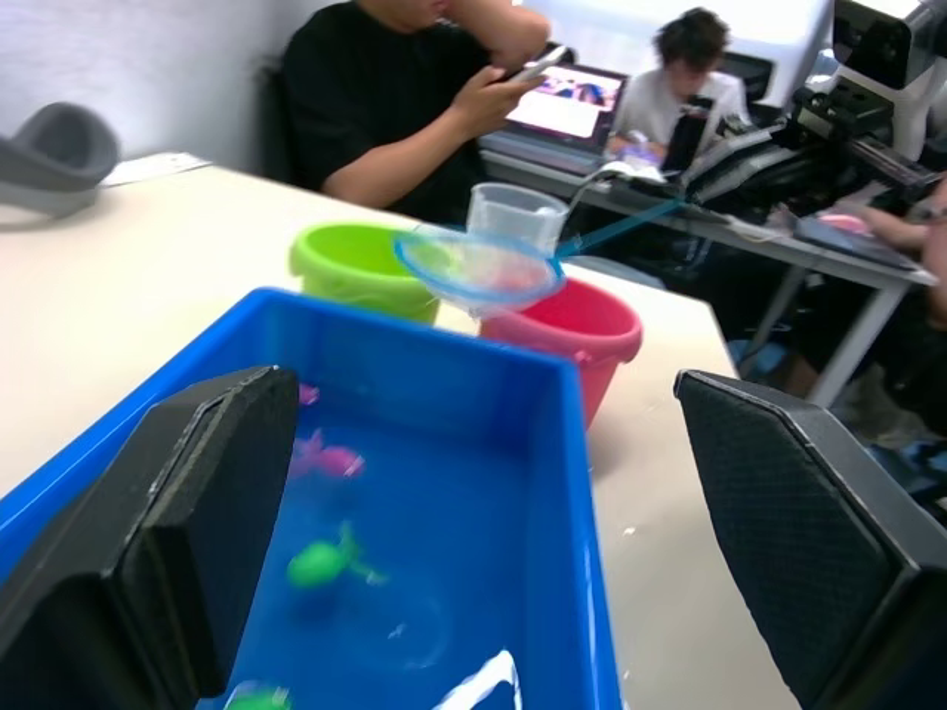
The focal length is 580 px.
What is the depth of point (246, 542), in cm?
7.2
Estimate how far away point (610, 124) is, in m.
1.35
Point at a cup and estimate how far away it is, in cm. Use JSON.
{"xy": [514, 215], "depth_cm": 53.7}
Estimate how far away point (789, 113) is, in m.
0.31
